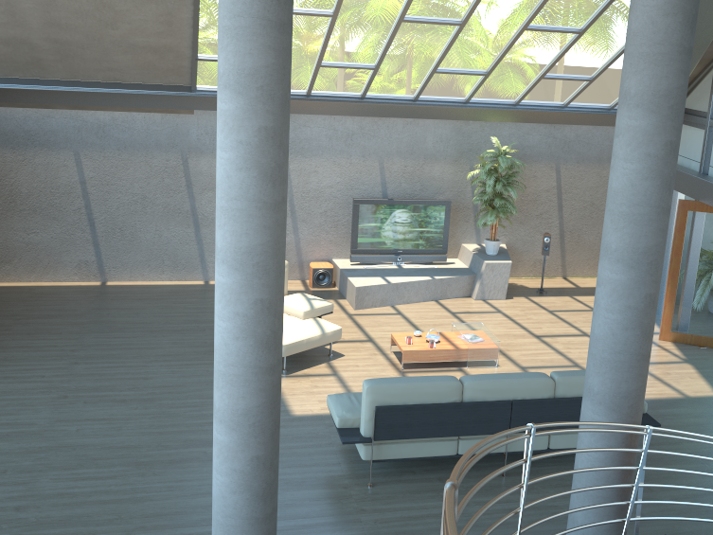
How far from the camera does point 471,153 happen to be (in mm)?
13469

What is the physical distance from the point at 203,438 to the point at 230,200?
4263 mm

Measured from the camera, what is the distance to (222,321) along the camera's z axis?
15.1 feet

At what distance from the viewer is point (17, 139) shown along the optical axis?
1209 cm

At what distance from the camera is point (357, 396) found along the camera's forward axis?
7777 mm

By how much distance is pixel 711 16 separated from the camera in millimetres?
9677

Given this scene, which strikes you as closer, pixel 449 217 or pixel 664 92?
pixel 664 92

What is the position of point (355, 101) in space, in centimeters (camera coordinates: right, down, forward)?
(-1, -231, 1166)

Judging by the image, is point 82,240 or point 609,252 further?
point 82,240

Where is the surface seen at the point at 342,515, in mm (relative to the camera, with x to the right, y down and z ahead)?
(-113, 2014, 6895)

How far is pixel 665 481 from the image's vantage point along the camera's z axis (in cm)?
765

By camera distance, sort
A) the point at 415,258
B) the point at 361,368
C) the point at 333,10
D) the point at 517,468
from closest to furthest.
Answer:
the point at 517,468 → the point at 333,10 → the point at 361,368 → the point at 415,258

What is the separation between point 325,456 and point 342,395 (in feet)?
1.95

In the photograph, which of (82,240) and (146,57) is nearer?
(146,57)

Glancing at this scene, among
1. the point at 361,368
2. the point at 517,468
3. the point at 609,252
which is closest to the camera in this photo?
the point at 609,252

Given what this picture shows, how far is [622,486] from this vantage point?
5.04m

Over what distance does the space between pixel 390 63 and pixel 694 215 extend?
4481mm

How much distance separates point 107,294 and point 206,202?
1.98 metres

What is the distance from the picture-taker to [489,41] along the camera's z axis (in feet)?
33.5

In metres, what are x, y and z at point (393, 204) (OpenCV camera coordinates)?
(0.58, -0.99, 13.01)

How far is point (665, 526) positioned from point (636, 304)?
2861 millimetres

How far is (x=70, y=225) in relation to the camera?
41.2 feet

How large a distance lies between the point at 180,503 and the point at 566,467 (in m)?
3.51
